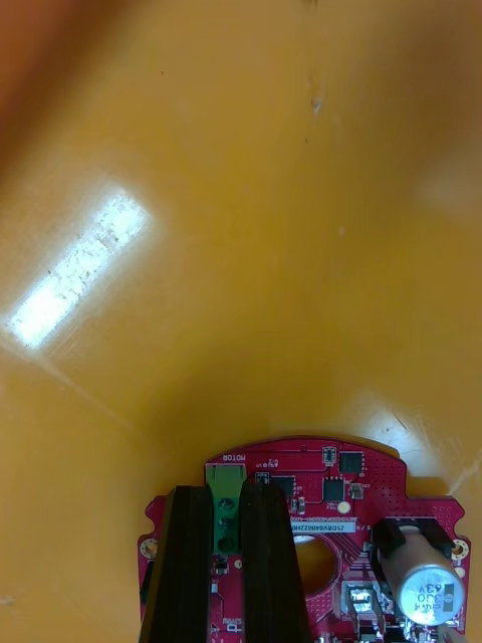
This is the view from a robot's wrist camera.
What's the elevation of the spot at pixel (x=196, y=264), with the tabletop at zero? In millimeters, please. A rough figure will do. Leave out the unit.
0
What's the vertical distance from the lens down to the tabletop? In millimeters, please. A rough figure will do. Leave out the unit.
93
